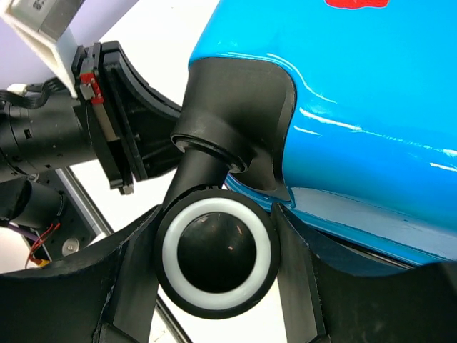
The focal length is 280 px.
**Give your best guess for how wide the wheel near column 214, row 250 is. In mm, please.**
Maybe 51 millimetres.

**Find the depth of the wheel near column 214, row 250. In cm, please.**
I'd say 11.4 centimetres.

